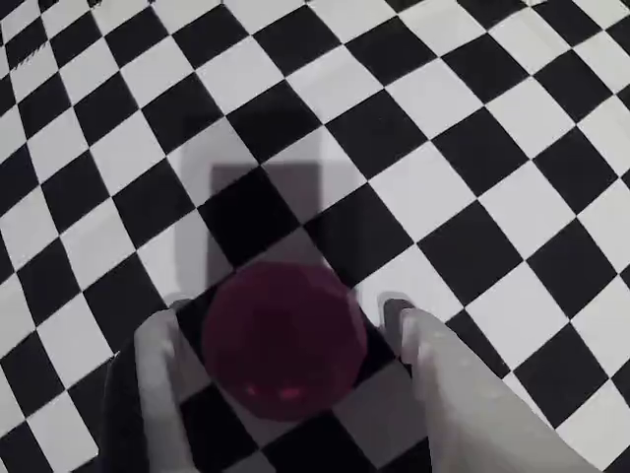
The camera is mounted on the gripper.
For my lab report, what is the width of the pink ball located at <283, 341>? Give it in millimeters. about 32 millimeters
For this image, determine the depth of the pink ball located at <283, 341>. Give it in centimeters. about 9.9 centimeters
